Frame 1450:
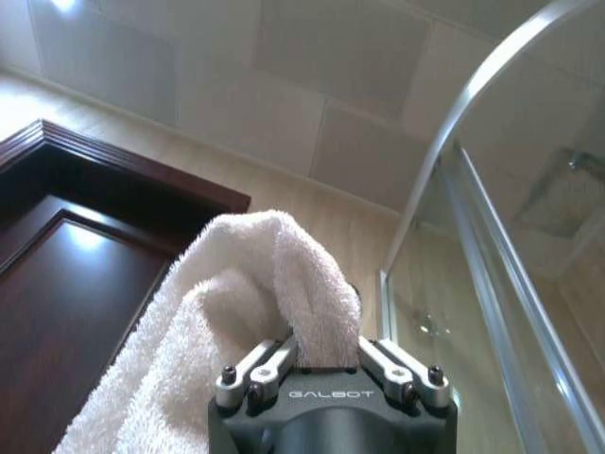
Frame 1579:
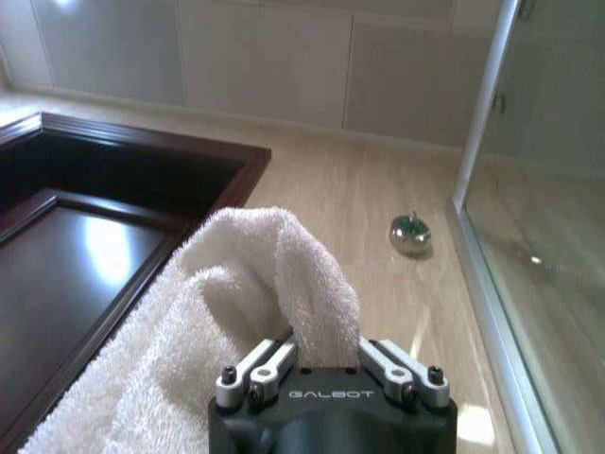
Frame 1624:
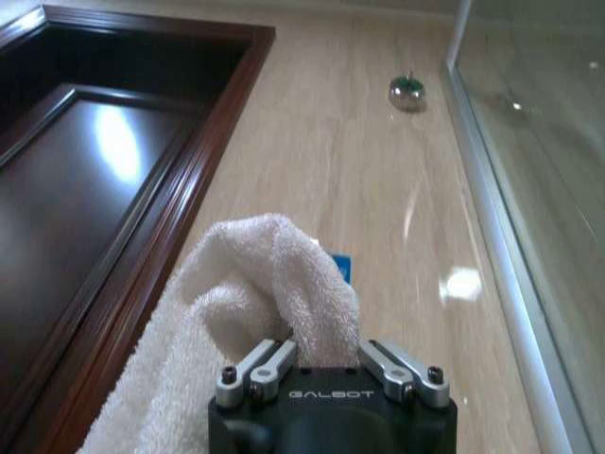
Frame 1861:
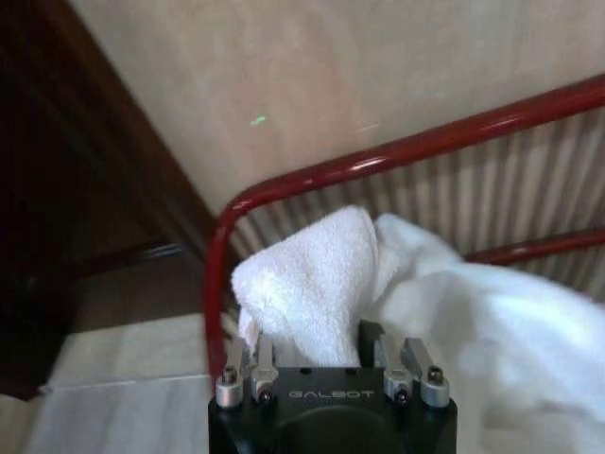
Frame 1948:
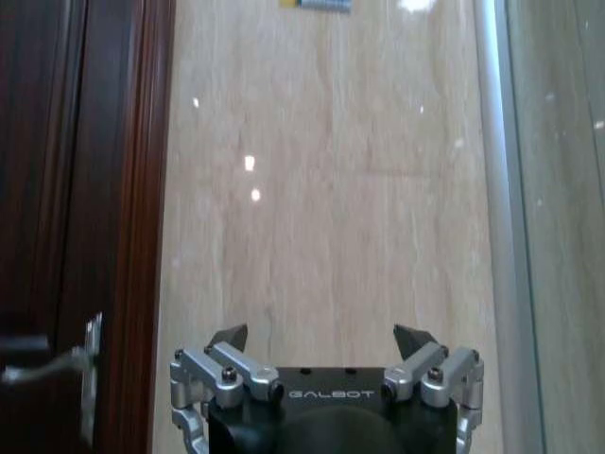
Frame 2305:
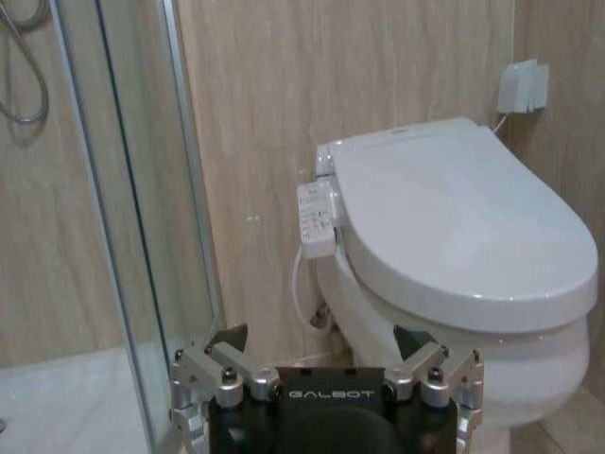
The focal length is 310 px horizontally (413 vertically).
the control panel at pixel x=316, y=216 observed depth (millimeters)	656
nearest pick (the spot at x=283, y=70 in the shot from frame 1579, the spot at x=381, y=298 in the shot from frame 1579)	spot at x=381, y=298 in the shot from frame 1579
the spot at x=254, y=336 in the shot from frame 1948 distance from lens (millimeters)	432
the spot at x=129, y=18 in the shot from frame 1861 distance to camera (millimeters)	209
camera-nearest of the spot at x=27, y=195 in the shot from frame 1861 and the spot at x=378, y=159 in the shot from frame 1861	spot at x=378, y=159 in the shot from frame 1861
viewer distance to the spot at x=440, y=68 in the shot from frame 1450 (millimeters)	1088
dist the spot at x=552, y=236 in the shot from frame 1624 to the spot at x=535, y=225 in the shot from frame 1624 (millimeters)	31
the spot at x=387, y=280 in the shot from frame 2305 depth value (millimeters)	478
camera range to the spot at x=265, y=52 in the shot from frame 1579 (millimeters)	1057
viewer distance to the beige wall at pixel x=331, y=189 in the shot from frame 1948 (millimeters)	472
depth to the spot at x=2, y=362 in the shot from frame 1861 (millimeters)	774
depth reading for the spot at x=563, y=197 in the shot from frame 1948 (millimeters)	470
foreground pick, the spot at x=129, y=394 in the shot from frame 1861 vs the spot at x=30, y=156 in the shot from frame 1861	spot at x=30, y=156 in the shot from frame 1861
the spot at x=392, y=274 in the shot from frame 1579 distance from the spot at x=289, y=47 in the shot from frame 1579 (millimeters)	712
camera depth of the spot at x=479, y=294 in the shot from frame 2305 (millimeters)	390
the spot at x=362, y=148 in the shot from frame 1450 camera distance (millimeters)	1262
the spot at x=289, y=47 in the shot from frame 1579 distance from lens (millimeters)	1035
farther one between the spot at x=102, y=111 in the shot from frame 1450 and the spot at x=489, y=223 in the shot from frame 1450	spot at x=102, y=111 in the shot from frame 1450
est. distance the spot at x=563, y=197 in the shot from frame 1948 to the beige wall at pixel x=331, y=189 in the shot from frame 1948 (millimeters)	359
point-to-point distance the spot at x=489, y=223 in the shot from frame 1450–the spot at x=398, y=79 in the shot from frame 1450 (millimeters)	662
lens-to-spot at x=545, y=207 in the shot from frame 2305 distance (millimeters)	502
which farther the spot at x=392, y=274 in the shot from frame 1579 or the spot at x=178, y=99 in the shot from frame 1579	spot at x=178, y=99 in the shot from frame 1579
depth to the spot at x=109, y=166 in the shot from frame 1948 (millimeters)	530
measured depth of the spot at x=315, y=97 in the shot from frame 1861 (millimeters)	236
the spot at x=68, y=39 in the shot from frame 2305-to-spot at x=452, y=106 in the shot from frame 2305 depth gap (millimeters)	517
